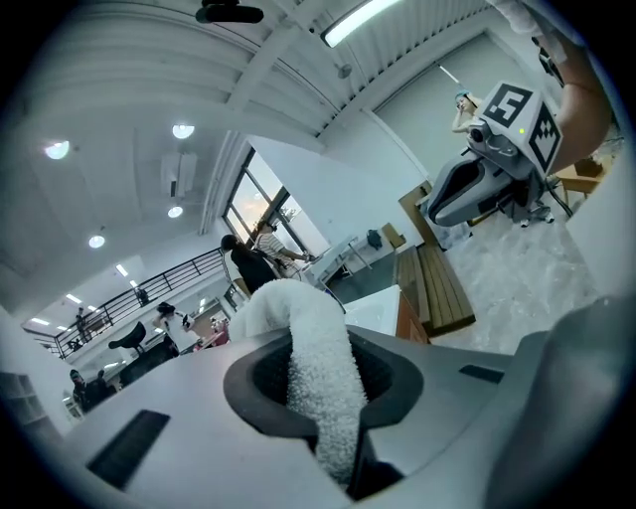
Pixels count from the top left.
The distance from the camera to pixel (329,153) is 275 centimeters.
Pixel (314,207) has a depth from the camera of 346 centimeters.
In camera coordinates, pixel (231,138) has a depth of 327 centimeters.
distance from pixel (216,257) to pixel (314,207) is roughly 536 centimeters
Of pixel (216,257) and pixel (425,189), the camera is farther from pixel (216,257).
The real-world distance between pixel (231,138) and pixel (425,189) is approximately 494 centimeters.
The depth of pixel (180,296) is 445 centimeters.
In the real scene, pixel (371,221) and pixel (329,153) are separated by 165 centimeters, point to point.
